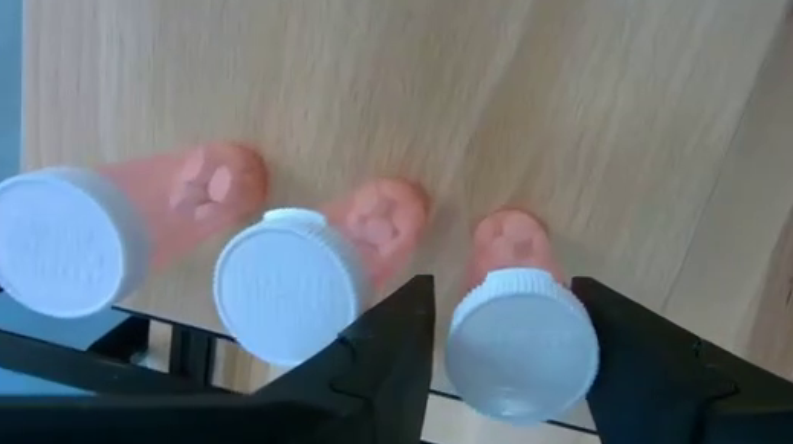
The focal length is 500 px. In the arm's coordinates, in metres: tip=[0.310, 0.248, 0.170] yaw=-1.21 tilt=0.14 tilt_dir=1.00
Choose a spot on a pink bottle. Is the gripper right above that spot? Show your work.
Pink bottle: at (515, 325)
Spot straight below the gripper: (512, 300)
Offset right in the image: about 0.000 m
Offset up in the image: about 0.006 m, ignoring height (the point only appears below the landing spot because of the viewpoint)
Image right, in the arm's axes = (cos(yaw), sin(yaw)) = (cos(-1.21), sin(-1.21)) = (0.353, -0.936)
Image up, in the arm's axes = (-sin(yaw), cos(yaw)) = (0.936, 0.353)
Move = offset right * image right + offset up * image up = 0.000 * (0.353, -0.936) + 0.006 * (0.936, 0.353) = (0.006, 0.002) m
New position = tip + move = (0.310, 0.248) + (0.006, 0.002) = (0.316, 0.250) m
Length of the move = sqrt(0.006^2 + 0.002^2) = 0.006 m
Lined up (within 0.02 m)? 0.006 < 0.02, so yes
